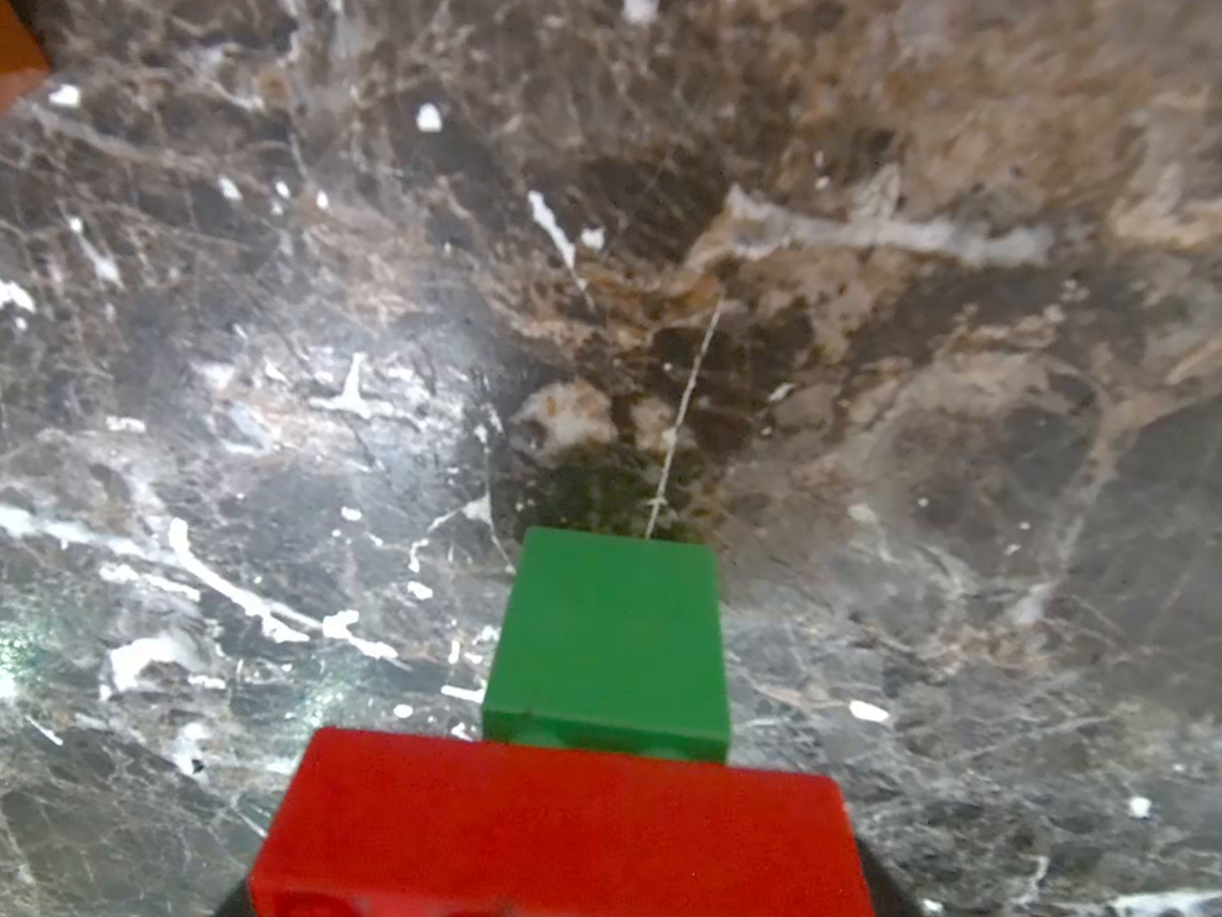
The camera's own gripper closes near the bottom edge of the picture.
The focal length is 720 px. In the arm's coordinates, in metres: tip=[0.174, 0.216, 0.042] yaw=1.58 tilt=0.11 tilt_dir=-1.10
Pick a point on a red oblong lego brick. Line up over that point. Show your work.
Red oblong lego brick: pixel (560, 832)
Going straight down, the gripper lands at: (568, 880)
Offset right in the picture: about 0.000 m
Offset up in the picture: about 0.022 m
Picture right, in the arm's axes = (cos(yaw), sin(yaw)) = (cos(1.58), sin(1.58)) = (-0.009, 1.000)
Picture up, in the arm's axes = (-sin(yaw), cos(yaw)) = (-1.000, -0.009)
Move = offset right * picture right + offset up * picture up = 0.000 * (-0.009, 1.000) + 0.022 * (-1.000, -0.009) = (-0.022, 0.000) m
New position = tip + move = (0.174, 0.216) + (-0.022, 0.000) = (0.152, 0.216) m
Length of the move = sqrt((-0.022)^2 + 0.000^2) = 0.022 m
Lined up already (within 0.02 m)? 0.022 >= 0.02, so no
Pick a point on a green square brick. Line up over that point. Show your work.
Green square brick: pixel (611, 643)
Going straight down, the gripper lands at: (568, 880)
Offset right in the picture: about 0.004 m
Offset up in the picture: about 0.023 m
Picture right, in the arm's axes = (cos(yaw), sin(yaw)) = (cos(1.58), sin(1.58)) = (-0.009, 1.000)
Picture up, in the arm's axes = (-sin(yaw), cos(yaw)) = (-1.000, -0.009)
Move = offset right * picture right + offset up * picture up = 0.004 * (-0.009, 1.000) + 0.023 * (-1.000, -0.009) = (-0.023, 0.004) m
New position = tip + move = (0.174, 0.216) + (-0.023, 0.004) = (0.151, 0.220) m
Length of the move = sqrt((-0.023)^2 + 0.004^2) = 0.023 m
Lined up already (within 0.02 m)? 0.023 >= 0.02, so no
